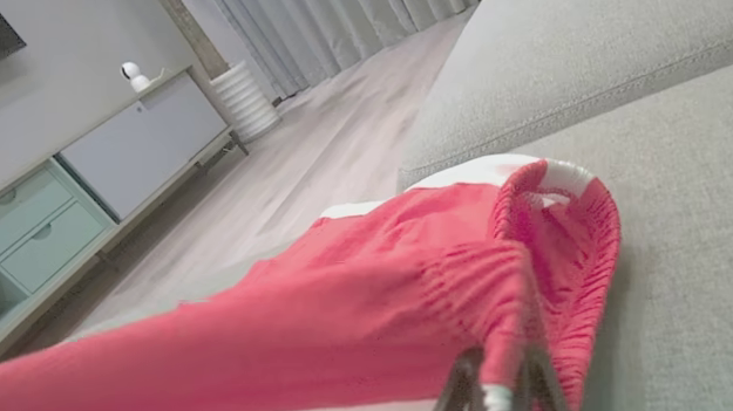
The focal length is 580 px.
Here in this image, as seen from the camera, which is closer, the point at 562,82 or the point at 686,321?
the point at 686,321

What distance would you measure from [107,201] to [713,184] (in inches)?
100.56

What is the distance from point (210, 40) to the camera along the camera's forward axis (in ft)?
12.013

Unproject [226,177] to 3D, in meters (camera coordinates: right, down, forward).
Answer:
(-0.649, -0.117, 3.070)

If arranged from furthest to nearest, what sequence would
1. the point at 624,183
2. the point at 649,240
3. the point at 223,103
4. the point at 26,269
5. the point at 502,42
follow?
the point at 223,103
the point at 26,269
the point at 502,42
the point at 624,183
the point at 649,240

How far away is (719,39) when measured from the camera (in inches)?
18.22

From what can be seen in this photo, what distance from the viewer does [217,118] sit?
127.16 inches

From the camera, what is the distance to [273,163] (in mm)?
2760

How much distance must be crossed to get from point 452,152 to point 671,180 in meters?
0.363

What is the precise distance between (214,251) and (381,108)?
0.931 m

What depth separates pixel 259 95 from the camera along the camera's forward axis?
3579 millimetres

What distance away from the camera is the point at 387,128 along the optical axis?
227.1 centimetres

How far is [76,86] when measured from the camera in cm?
307.1

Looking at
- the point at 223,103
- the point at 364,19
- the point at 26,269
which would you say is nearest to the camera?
the point at 26,269

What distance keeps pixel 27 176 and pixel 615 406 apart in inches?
98.53

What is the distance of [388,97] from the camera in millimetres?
2665

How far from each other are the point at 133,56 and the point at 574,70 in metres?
3.216

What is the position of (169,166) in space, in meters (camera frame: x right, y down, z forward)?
(-0.836, -0.148, 2.842)

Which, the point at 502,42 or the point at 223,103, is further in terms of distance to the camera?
the point at 223,103

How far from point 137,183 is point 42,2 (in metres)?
1.036

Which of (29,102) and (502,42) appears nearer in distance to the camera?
(502,42)

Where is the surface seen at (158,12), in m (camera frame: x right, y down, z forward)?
(-1.080, -1.012, 3.663)

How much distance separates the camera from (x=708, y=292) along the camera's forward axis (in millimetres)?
170
